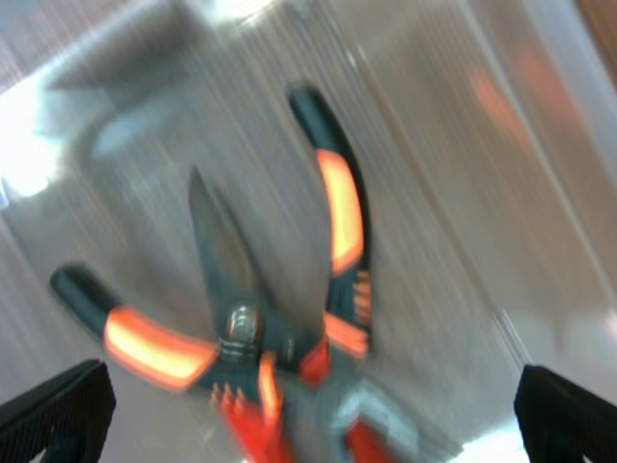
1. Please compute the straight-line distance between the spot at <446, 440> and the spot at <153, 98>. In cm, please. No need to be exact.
Approximately 18 centimeters.
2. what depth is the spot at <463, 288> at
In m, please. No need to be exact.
Roughly 0.16 meters.
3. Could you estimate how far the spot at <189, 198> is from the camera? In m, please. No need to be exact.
Its depth is about 0.16 meters.
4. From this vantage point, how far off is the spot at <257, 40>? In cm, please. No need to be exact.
15 centimeters from the camera.
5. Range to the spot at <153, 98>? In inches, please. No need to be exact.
6 inches, roughly.
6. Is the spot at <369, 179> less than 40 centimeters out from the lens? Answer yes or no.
Yes
